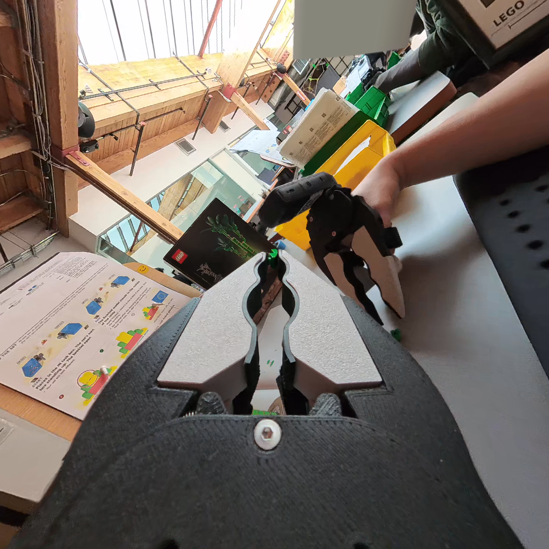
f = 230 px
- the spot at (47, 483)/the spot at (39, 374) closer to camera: spot at (39, 374)
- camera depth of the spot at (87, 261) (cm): 54.5
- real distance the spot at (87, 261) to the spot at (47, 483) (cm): 418.6
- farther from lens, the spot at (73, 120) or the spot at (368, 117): spot at (73, 120)
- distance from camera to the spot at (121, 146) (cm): 467.9
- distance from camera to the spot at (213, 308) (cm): 9.0
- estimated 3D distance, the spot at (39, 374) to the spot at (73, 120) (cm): 341.9
